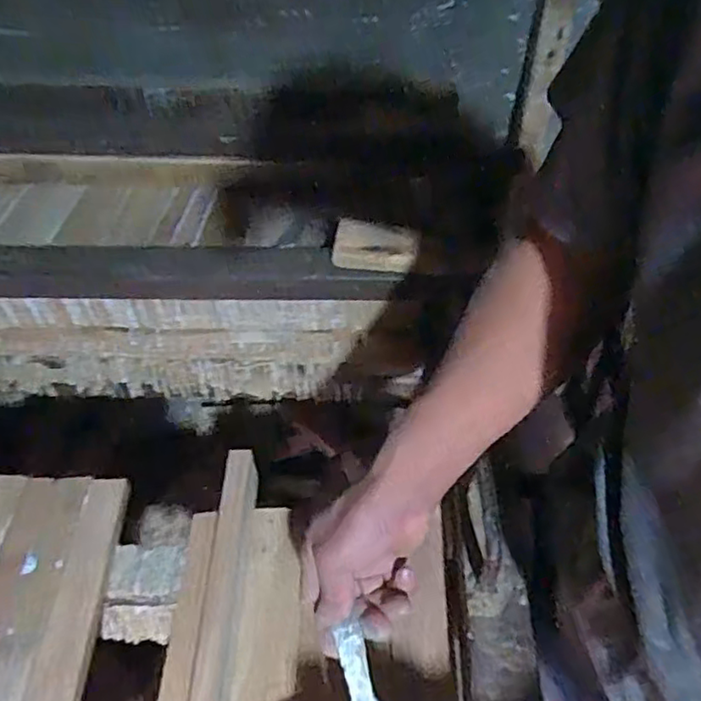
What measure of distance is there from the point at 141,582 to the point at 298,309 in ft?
1.160

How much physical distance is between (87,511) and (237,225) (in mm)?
481

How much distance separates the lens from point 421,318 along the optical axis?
0.820 meters

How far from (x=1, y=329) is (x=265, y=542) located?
1.516 feet

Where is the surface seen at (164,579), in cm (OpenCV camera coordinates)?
(-18.4, 22.6, 65.5)

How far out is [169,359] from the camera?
86.3cm

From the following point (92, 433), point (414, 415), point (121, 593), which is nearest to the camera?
point (414, 415)

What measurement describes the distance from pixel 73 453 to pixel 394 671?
0.903 meters

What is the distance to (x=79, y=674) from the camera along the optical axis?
1.898ft

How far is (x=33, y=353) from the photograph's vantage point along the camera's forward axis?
34.01 inches

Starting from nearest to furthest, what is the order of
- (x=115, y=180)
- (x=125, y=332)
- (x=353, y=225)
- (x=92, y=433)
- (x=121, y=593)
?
(x=121, y=593)
(x=353, y=225)
(x=125, y=332)
(x=115, y=180)
(x=92, y=433)

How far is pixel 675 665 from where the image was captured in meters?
0.302

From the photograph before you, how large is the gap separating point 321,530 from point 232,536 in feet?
0.661

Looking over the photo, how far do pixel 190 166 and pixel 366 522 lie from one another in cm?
74.8

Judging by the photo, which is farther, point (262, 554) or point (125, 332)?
point (125, 332)

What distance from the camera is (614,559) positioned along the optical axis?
33.7 centimetres

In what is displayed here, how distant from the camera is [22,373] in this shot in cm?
87.7

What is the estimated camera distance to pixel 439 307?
81.2 centimetres

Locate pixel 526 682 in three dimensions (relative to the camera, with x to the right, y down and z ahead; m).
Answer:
(0.137, 0.256, 0.497)

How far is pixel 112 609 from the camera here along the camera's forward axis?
654 millimetres

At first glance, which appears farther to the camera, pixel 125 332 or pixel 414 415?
pixel 125 332

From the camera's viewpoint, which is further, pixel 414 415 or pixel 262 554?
pixel 262 554

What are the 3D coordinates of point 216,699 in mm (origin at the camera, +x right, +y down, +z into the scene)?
(-111, 291, 556)
